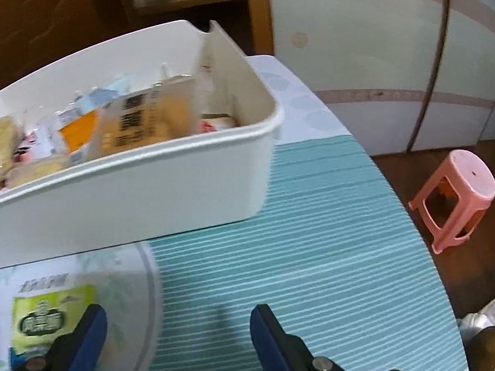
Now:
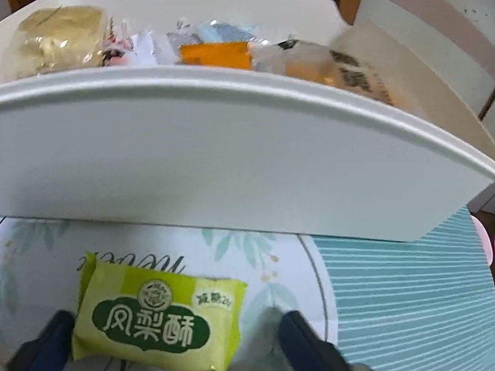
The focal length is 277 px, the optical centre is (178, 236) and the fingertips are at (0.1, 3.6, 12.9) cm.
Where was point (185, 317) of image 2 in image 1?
[55, 314]
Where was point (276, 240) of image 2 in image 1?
[120, 250]
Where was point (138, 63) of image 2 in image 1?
[38, 152]
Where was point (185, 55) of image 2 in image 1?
[64, 135]
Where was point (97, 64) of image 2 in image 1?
[9, 167]
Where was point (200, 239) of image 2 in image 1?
[76, 261]
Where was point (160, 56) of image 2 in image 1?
[54, 139]
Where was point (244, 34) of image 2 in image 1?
[110, 93]
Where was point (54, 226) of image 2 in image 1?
[10, 271]
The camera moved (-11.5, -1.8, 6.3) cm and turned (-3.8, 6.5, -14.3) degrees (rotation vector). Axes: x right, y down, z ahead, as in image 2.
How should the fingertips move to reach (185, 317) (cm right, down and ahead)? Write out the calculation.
Same point in image 1: (55, 314)
Lens distortion: too large to triangulate
Depth ~ 10.0 cm
Right of the camera = (x - centre x) * depth / focal length = (185 - 178) * 10.0 / 277 = 0.3 cm
Down from the camera = (y - centre y) * depth / focal length = (317 - 236) * 10.0 / 277 = 2.9 cm
From the fingertips = (right, down, depth) - fingertips = (0.3, 2.9, 10.0) - (0.1, 3.6, 12.9) = (0.2, -0.7, -2.9) cm
Is that point where the fingertips would close? maybe
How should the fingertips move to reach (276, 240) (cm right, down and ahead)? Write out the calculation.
Same point in image 1: (120, 250)
Lens distortion: small
Without the rotation = (120, 250) rotated by (3.8, -6.5, 14.3) degrees = (87, 213)
Disparity in x = 87 - 276 = -189 px
Pixels from centre = 87 - 178 = -91 px
Depth = (focal length * move right - pixels from centre * move ahead) / disparity = (277 * (-11.5) - (-91) * 6.3) / (-189) = (-3185.5 - (-573.3)) / (-189) = -2612.2 / (-189) = 13.8 cm
Right of the camera ~ 5.1 cm
Down from the camera ~ 0.2 cm
From the fingertips = (right, down, depth) - fingertips = (5.1, 0.2, 13.8) - (0.1, 3.6, 12.9) = (5.0, -3.4, 0.9) cm
Is that point where the fingertips would close? no
